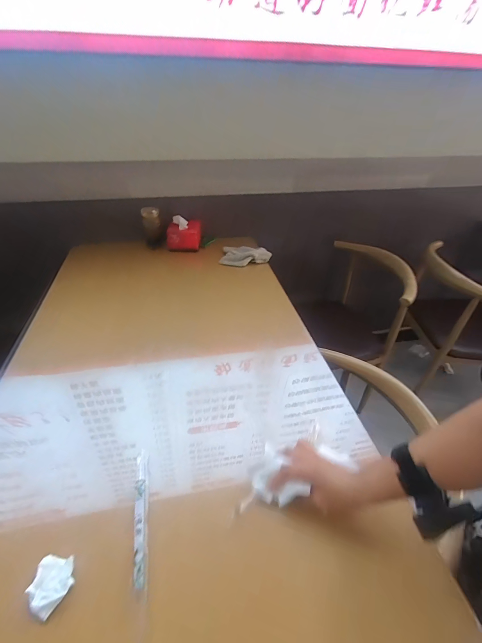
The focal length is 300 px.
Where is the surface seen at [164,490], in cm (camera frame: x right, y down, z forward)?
(-49.1, 108.1, 194.5)

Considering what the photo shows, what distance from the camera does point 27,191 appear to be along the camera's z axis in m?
0.967

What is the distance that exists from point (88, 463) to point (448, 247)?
2.208 m

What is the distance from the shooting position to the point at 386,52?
2.945ft

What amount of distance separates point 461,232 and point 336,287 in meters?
0.583

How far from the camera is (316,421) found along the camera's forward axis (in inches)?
80.45

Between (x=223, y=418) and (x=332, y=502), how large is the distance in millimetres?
1492

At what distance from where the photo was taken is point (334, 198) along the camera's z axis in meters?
1.184

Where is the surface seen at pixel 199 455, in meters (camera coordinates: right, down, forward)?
(-0.268, 0.864, 1.957)

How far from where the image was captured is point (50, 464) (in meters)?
1.687

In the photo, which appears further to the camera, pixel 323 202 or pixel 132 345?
pixel 132 345

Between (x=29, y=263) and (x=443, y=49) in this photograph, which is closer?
(x=443, y=49)

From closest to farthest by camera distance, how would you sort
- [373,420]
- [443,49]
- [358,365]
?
[358,365], [443,49], [373,420]

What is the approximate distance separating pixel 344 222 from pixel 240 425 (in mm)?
1342

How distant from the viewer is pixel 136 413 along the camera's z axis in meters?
1.629

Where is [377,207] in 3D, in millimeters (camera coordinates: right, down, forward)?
(566, -474, 1261)

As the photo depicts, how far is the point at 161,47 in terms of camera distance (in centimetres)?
75.7

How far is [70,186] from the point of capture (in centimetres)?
97.6

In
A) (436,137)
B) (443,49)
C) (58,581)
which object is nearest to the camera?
(58,581)

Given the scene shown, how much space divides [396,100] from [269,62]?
1.596ft

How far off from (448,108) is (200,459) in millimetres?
2107

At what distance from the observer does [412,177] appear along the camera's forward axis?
119.3 centimetres

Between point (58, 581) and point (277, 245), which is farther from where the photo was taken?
point (277, 245)
